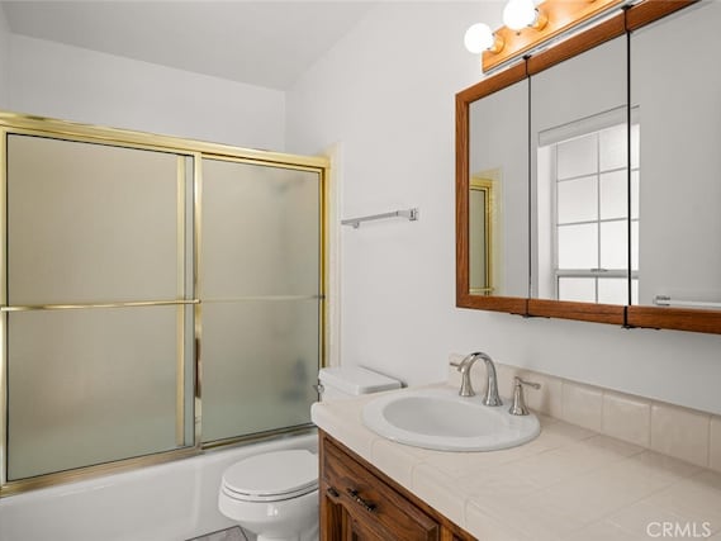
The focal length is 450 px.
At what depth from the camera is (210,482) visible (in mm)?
2147

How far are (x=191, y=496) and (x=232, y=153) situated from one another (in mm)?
1657

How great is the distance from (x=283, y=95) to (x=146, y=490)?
2458 millimetres

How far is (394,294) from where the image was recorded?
193cm

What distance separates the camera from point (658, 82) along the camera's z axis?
3.28 ft

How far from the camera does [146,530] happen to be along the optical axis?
198 cm

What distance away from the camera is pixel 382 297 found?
202cm

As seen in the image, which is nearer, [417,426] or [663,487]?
[663,487]

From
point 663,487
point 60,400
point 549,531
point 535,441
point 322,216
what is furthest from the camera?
point 322,216

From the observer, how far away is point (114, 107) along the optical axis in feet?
8.43

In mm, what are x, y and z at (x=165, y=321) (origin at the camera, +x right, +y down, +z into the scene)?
(-926, 240, 2140)

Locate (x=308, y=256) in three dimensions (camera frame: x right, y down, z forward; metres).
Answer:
(-0.29, -0.08, 2.52)

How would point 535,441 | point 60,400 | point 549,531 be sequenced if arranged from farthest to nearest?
point 60,400
point 535,441
point 549,531

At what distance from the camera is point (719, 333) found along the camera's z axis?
879 millimetres

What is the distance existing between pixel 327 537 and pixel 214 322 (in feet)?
4.10

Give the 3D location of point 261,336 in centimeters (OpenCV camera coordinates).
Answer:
(-52, 35, 238)

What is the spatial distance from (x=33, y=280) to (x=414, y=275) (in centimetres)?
158

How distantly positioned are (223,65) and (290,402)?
2.00 meters

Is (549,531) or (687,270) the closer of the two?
(549,531)

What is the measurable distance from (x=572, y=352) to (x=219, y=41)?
2.28 meters

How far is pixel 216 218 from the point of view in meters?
2.26

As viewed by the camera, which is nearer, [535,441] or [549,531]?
[549,531]

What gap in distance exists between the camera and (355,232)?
2.25 meters
